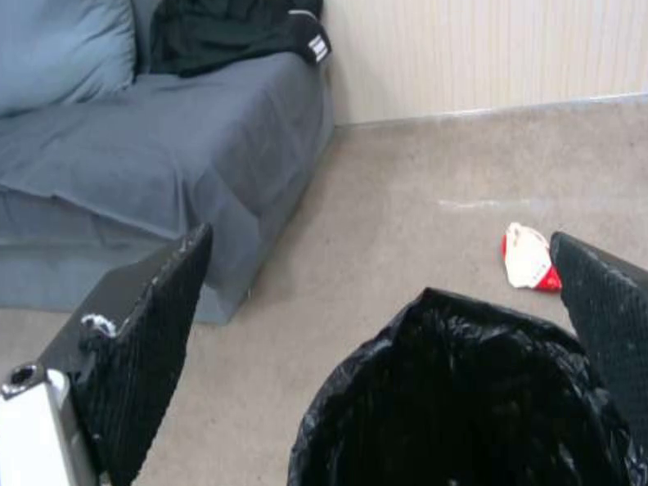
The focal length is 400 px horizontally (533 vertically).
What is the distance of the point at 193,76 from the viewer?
1.093 m

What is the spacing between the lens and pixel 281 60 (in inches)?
39.90

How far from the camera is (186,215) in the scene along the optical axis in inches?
27.58

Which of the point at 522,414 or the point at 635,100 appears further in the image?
the point at 635,100

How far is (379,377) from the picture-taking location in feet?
1.191

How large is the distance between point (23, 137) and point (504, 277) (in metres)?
1.154

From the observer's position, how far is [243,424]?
0.668m

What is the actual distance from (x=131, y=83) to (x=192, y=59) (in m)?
0.217

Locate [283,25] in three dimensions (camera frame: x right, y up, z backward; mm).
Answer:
(-109, 445, -1125)

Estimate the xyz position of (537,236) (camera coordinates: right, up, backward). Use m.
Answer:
(0.392, 0.008, -0.739)

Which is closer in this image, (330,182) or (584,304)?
(584,304)

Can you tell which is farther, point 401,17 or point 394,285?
point 401,17

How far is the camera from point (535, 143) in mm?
1043

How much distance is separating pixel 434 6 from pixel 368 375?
1021 mm

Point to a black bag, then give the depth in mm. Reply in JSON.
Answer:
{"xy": [466, 405], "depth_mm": 379}

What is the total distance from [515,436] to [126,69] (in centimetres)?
124.5

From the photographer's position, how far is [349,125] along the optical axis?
1.382 meters

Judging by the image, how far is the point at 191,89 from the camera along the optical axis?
997 millimetres
